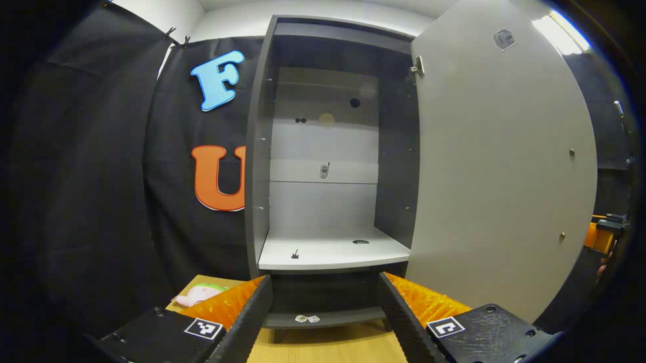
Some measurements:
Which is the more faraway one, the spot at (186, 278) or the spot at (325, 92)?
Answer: The spot at (186, 278)
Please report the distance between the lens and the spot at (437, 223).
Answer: 0.344 m
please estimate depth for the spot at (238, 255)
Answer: 0.741 m
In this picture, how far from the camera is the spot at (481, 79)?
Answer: 0.229 m
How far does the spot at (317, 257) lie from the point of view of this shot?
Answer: 0.401 m
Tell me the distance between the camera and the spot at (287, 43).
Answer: 0.415 m
